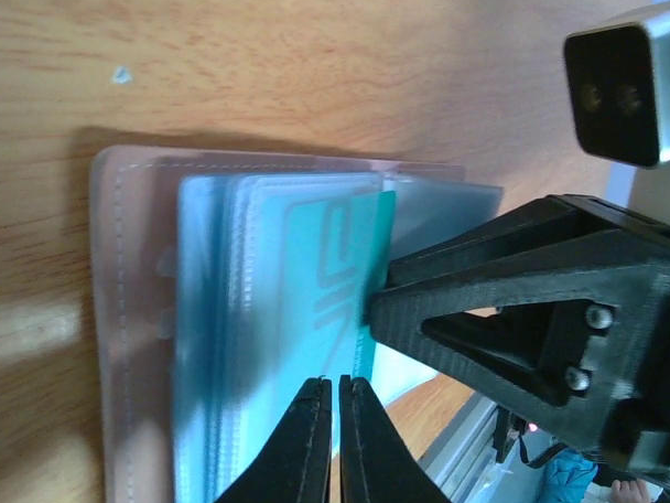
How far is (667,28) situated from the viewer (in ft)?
0.359

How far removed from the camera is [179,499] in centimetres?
9.4

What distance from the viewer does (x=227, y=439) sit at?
9.7 cm

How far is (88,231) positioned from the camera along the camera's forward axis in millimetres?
78

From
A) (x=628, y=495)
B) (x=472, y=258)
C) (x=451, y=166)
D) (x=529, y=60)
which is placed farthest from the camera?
(x=628, y=495)

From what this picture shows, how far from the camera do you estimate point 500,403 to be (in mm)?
135

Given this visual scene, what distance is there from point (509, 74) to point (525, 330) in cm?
13.4

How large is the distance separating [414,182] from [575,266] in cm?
5.3

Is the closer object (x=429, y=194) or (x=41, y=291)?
(x=41, y=291)

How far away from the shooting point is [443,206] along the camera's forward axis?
0.154 metres

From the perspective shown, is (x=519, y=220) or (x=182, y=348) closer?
(x=182, y=348)

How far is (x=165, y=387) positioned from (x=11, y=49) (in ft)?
0.216

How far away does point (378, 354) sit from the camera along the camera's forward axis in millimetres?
152

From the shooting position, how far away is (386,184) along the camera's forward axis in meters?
0.129

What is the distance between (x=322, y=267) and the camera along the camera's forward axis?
4.37 inches

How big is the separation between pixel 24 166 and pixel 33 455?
53mm

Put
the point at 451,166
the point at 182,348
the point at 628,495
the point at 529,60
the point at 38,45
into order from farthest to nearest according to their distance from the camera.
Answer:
the point at 628,495 → the point at 529,60 → the point at 451,166 → the point at 182,348 → the point at 38,45

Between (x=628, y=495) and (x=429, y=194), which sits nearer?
(x=429, y=194)

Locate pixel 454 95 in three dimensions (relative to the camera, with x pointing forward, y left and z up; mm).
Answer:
(175, -49, 64)

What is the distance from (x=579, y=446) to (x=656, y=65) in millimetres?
110

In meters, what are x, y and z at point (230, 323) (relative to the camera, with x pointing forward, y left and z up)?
(0.090, 0.022, -0.015)

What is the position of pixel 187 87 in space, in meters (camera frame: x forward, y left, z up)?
(0.086, 0.029, 0.033)
